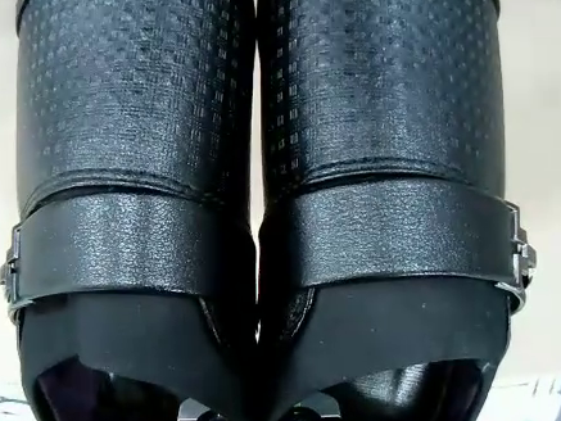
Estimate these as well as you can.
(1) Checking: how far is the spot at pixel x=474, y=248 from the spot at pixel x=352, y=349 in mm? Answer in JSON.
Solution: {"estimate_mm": 35}
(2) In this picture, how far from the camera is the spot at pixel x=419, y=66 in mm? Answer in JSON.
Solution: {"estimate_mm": 102}
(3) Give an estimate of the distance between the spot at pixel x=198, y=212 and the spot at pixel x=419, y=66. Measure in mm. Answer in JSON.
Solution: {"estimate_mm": 61}
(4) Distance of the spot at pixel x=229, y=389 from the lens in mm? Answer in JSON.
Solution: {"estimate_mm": 102}
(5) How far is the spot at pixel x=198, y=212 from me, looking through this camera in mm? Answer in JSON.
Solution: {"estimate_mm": 103}
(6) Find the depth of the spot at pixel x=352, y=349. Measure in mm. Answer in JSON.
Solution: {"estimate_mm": 95}
